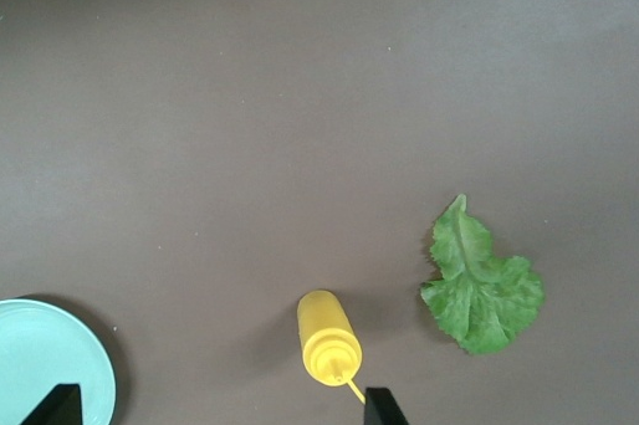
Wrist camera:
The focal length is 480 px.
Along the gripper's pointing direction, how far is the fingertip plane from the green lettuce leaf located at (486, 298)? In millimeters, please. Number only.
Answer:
337
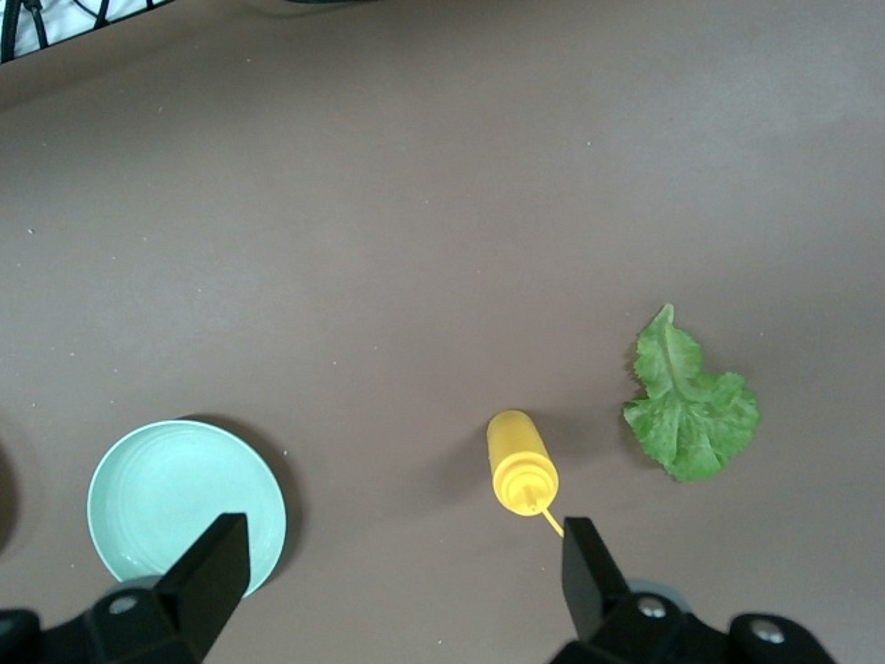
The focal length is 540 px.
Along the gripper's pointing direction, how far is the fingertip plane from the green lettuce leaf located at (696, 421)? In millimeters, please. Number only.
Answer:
339
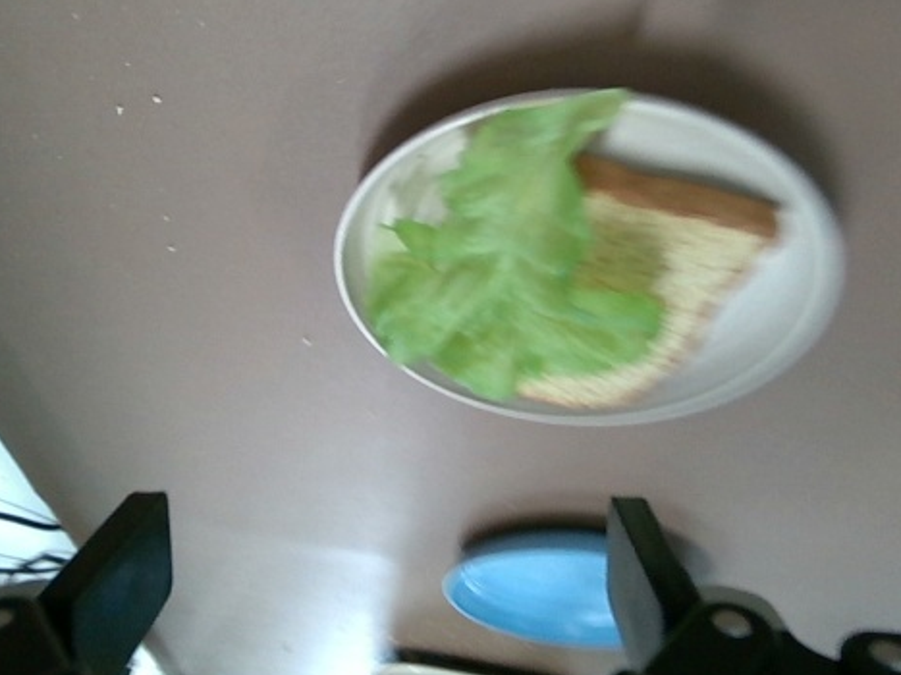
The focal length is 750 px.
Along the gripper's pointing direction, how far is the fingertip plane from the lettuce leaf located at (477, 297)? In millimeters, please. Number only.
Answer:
132
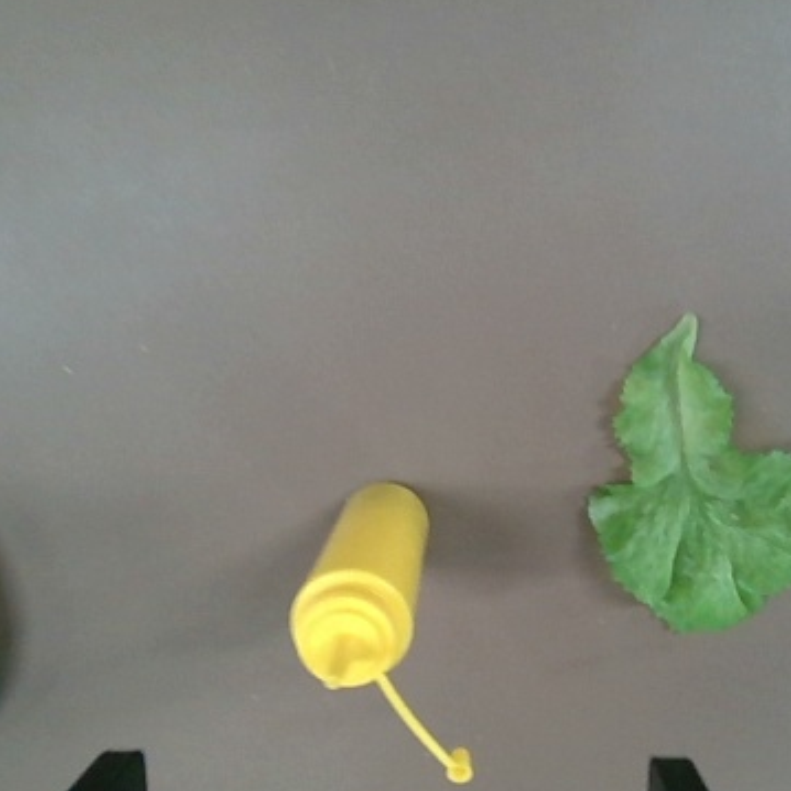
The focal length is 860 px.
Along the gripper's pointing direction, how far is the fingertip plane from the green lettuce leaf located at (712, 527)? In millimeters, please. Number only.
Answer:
290
